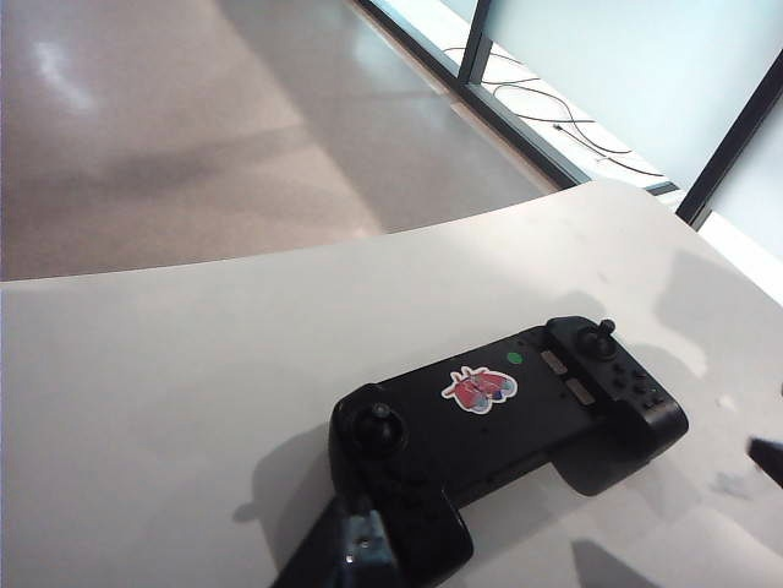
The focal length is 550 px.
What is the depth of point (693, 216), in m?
1.46
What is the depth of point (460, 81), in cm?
225.9
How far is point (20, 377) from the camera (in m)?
0.32
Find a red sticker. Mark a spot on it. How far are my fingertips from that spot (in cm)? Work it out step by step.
Where the fingertips would meet: at (347, 518), depth ≈ 9.5 cm
Red sticker: at (477, 388), depth ≈ 35.1 cm
Ahead = object depth - fingertip depth = 35.1 - 9.5 = 25.6 cm
Right of the fingertips ≈ 5.7 cm
Down from the fingertips ≈ 2.1 cm
Total distance = √(ahead² + right² + down²) = √(25.6² + 5.7² + 2.1²) = 26.3 cm
